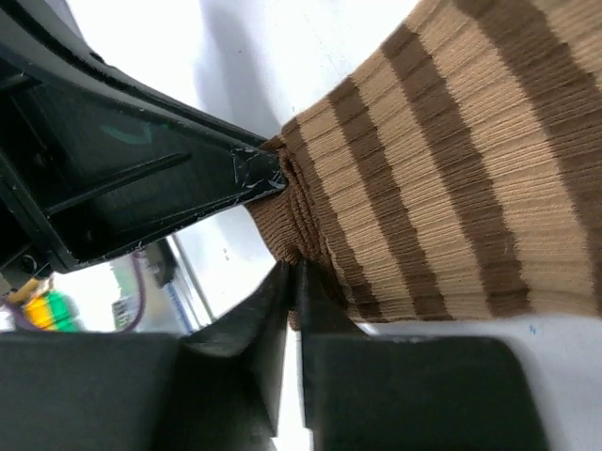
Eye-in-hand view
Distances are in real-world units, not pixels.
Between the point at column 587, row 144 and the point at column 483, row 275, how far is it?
approx 3.7 centimeters
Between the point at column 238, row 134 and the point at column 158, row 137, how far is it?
approx 2.9 centimeters
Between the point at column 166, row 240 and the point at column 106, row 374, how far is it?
approx 33.5 centimeters
